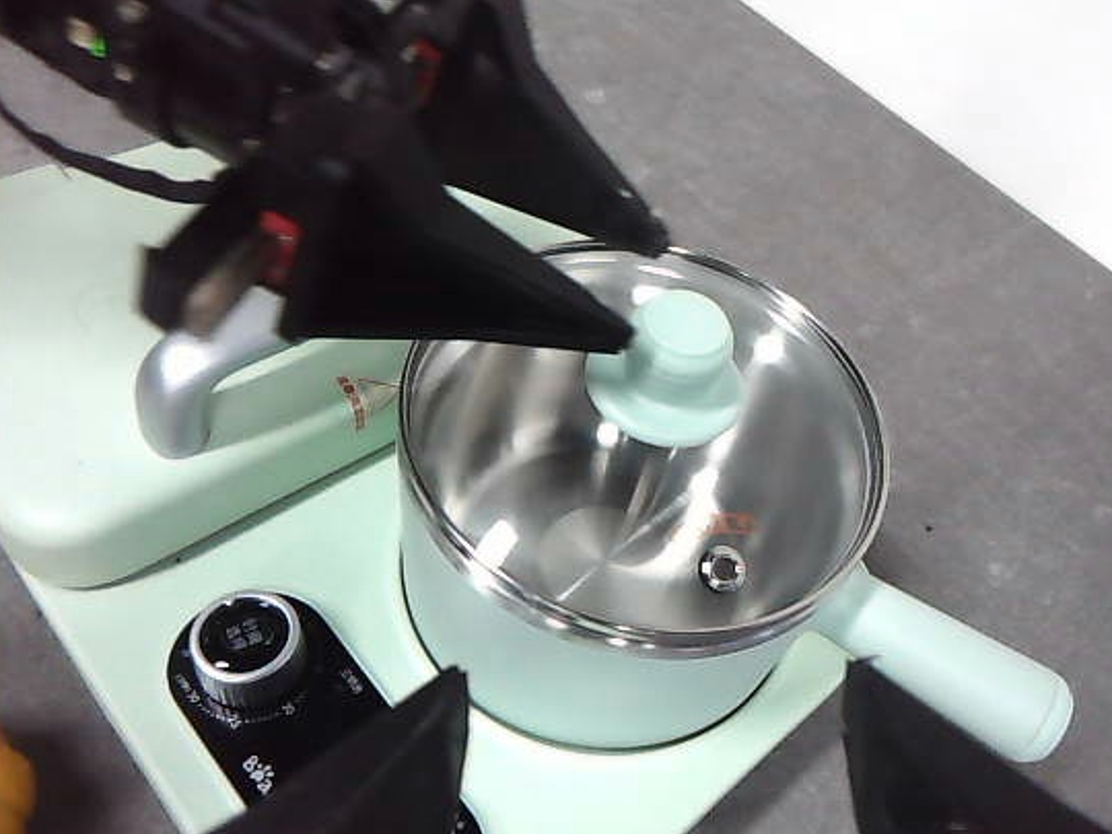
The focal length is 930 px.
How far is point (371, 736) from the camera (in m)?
0.10
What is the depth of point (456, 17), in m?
0.23
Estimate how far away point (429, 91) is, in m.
0.24
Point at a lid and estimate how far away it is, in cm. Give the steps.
Location: (664, 497)
Opposite edges: (402, 430), (884, 471)
Size in pixels = sqrt((884 - 402)**2 + (471 - 430)**2) = 484 px
Real size ~ 15.3 cm
Depth = focal length * real size / size in pixels = 930 * 15.3 / 484 = 29.4 cm
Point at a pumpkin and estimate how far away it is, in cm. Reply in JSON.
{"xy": [5, 773], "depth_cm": 29.4}
